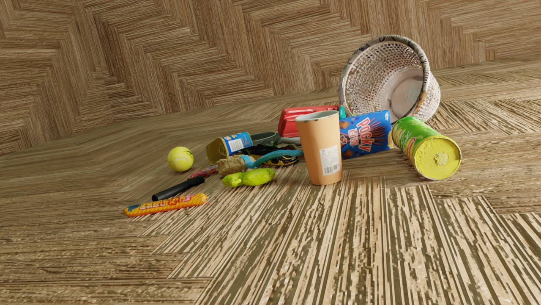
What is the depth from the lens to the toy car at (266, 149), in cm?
90.5
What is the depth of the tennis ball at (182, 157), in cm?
99.4
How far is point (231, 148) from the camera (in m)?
0.96
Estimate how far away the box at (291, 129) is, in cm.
94.9
